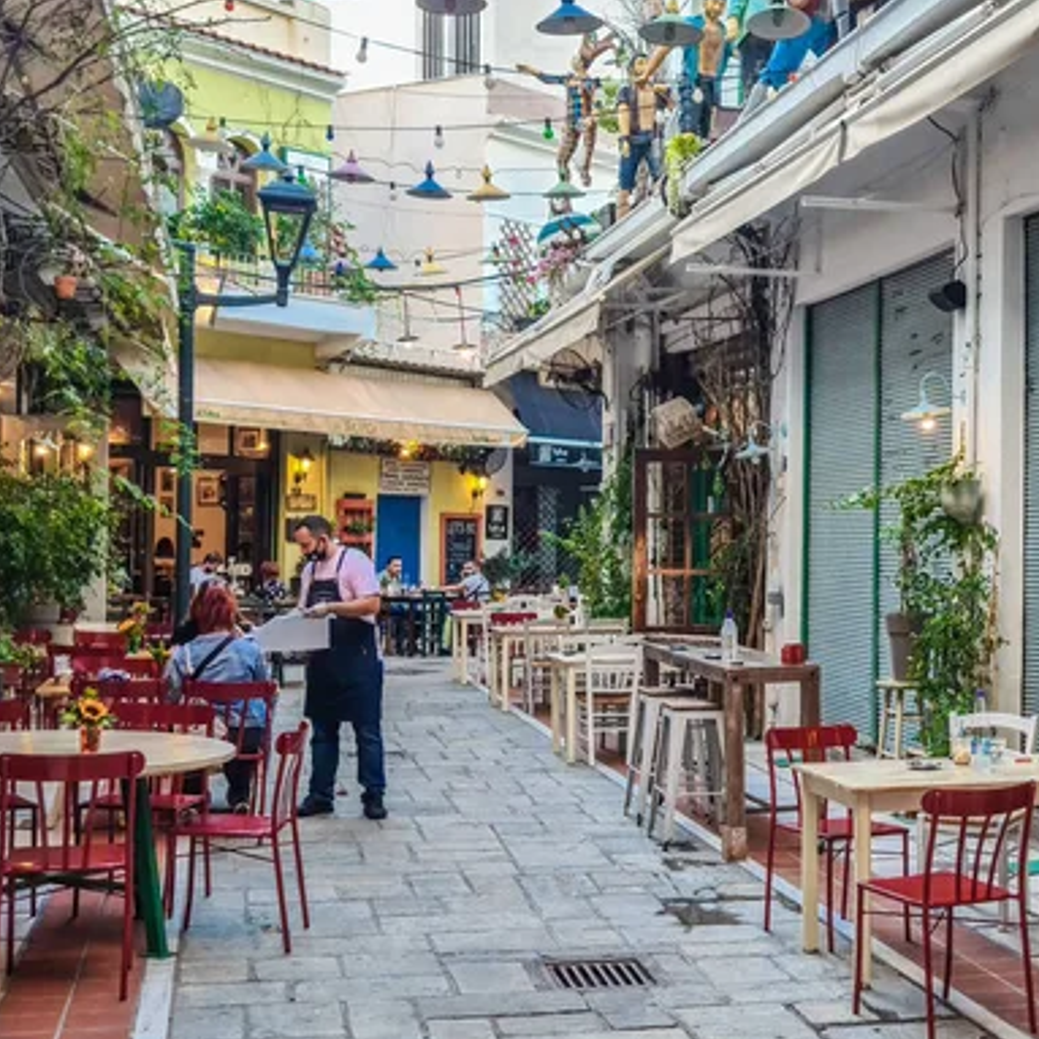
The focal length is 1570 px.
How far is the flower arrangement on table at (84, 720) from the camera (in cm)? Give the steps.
Edges: (71, 696), (99, 750)
True size ≈ 22.5 cm
Size in the image = √((99 - 71)² + (750 - 696)²) = 61 px
Depth = focal length · true size / size in the image = 1570 · 22.5 / 61 = 579.1 cm
